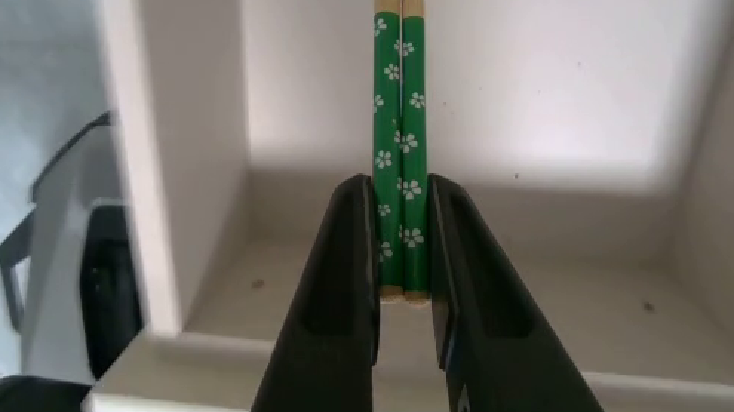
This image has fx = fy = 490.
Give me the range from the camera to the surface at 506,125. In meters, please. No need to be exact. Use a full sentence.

Relative to the camera, the surface at 506,125 sits at a depth of 0.35 meters.

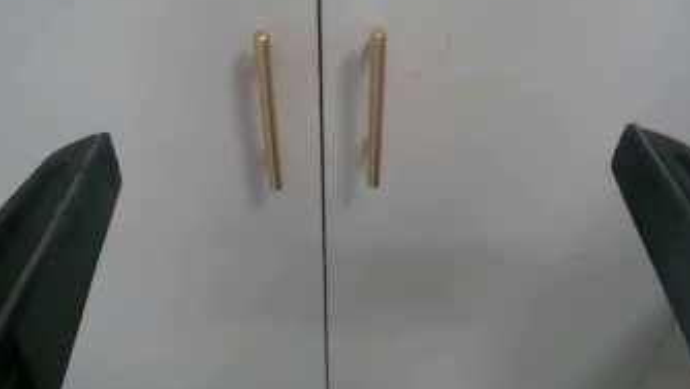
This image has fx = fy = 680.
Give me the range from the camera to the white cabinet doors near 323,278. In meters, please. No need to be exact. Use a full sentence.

Relative to the camera, the white cabinet doors near 323,278 sits at a depth of 0.67 meters.

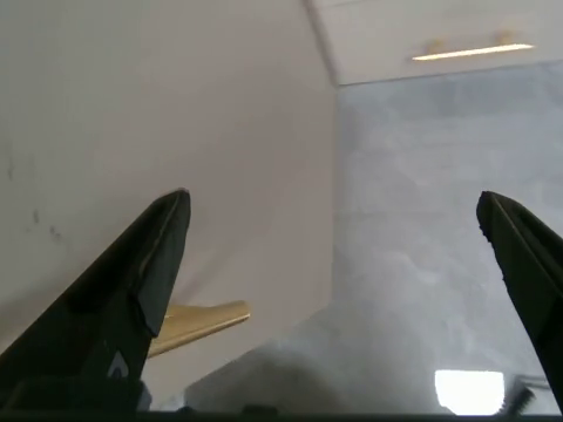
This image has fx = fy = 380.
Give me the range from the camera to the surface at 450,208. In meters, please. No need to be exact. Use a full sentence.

Relative to the camera, the surface at 450,208 sits at a depth of 0.73 meters.

